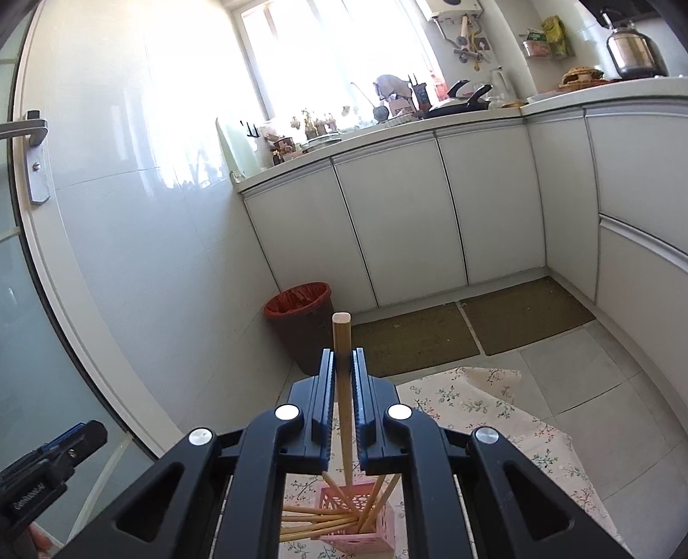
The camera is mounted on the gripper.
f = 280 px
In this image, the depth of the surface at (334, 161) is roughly 995 millimeters.
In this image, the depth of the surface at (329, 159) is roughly 992 millimeters.
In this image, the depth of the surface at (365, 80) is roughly 1394 millimeters.
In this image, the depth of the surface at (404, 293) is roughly 1187 millimeters.
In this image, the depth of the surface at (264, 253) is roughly 1178 millimeters.
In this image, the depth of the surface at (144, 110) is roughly 568 millimeters.
